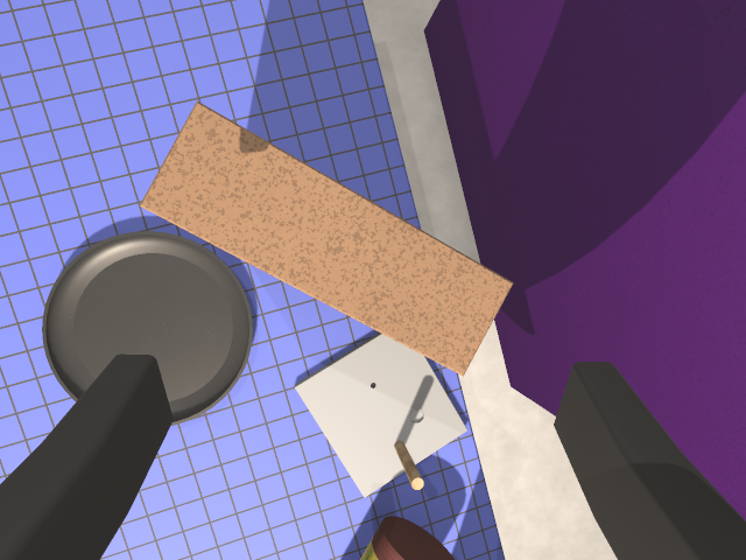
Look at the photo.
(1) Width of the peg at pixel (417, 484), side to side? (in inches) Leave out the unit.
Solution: 0.3
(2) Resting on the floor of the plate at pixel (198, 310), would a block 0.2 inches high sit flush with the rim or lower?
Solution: yes
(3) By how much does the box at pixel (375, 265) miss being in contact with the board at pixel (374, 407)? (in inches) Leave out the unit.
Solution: 0.5
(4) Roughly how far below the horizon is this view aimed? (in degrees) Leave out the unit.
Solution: 81
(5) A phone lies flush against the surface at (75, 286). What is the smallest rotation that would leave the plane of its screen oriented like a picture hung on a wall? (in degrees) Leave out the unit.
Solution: 68
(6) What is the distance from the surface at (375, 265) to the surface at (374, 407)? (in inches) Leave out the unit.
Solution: 8.7
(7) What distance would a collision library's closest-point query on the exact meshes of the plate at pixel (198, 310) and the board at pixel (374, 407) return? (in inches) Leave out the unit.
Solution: 1.6
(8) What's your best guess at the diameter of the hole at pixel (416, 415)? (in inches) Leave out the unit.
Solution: 0.5
